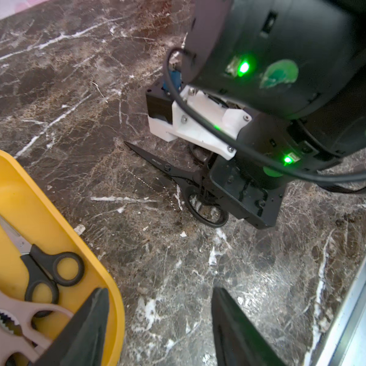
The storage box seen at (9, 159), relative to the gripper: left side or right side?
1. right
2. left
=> 2
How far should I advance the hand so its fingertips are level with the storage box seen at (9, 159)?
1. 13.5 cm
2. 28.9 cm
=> 1
